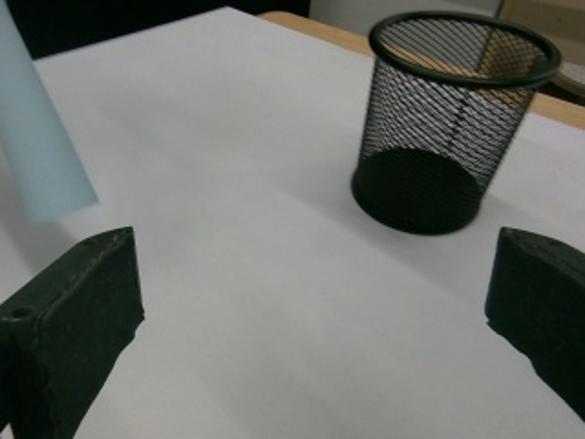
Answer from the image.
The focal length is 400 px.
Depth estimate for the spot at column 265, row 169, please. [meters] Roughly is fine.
I'd estimate 0.28 meters.
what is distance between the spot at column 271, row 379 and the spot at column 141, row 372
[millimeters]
Best guess: 57 millimeters.
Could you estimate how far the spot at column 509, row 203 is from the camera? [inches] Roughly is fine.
About 10 inches.
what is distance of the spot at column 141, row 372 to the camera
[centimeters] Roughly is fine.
Approximately 17 centimeters.
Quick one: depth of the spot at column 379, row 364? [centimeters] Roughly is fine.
The camera is 18 centimeters from the spot at column 379, row 364.
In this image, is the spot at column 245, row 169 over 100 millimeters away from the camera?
yep
